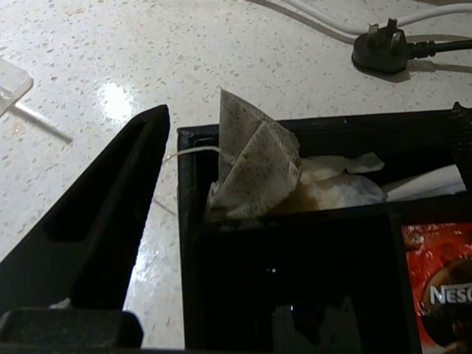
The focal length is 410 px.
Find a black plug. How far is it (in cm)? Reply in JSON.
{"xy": [381, 54], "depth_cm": 28.2}
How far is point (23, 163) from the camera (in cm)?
23.9
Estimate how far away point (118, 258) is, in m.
0.08
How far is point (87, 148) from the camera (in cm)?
24.6
